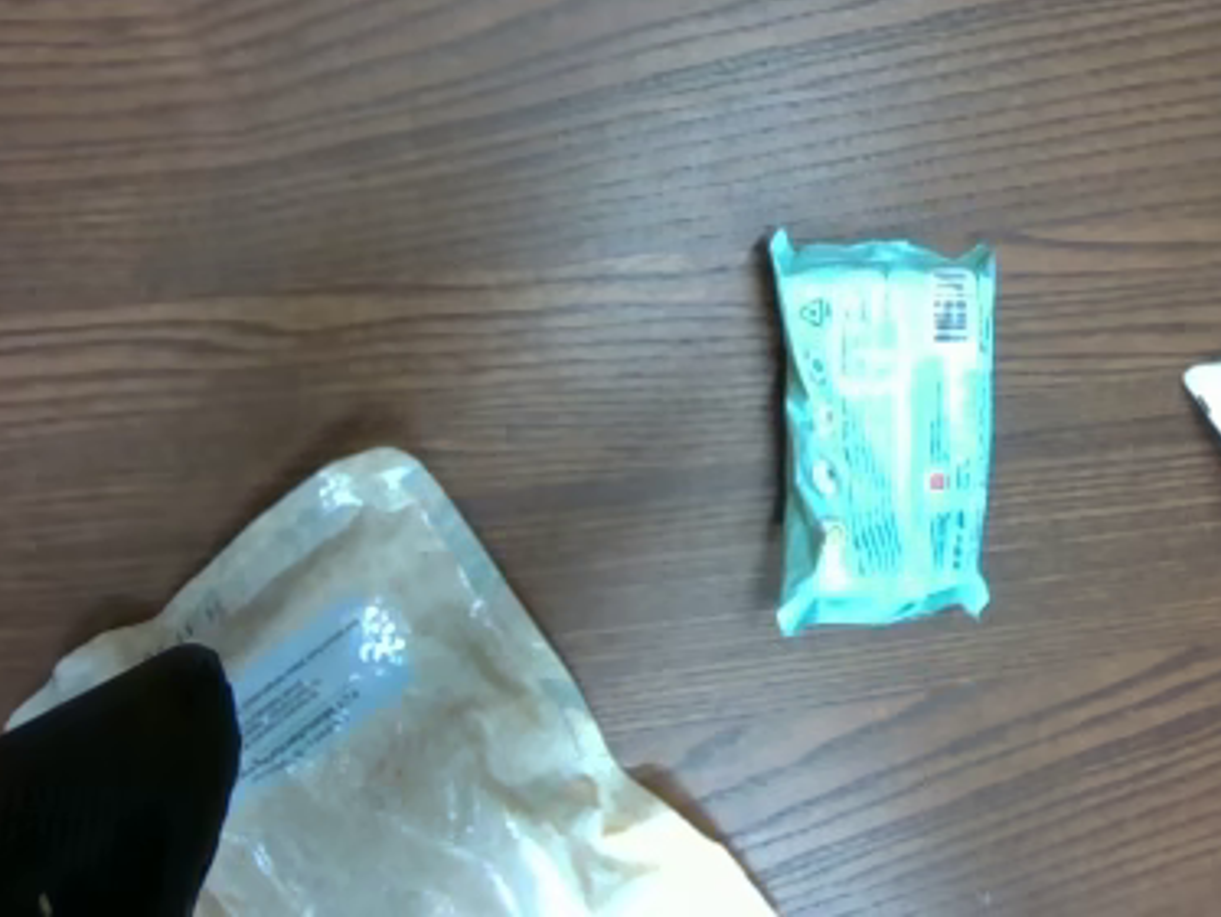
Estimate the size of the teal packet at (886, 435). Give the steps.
True span ≈ 12.6 cm
Endpoints: (881, 243), (891, 622)
Apparent span = √((891 - 881)² + (622 - 243)²) = 379 px
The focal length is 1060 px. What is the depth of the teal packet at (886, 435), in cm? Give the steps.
Distance = focal length · true span / apparent span = 1060 · 12.6 / 379 = 35.2 cm
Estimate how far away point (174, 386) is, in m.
0.327
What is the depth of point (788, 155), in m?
0.365
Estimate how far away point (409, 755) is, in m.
0.316
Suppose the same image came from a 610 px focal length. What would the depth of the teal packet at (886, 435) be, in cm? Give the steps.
Distance = focal length · true span / apparent span = 610 · 12.6 / 379 = 20.3 cm
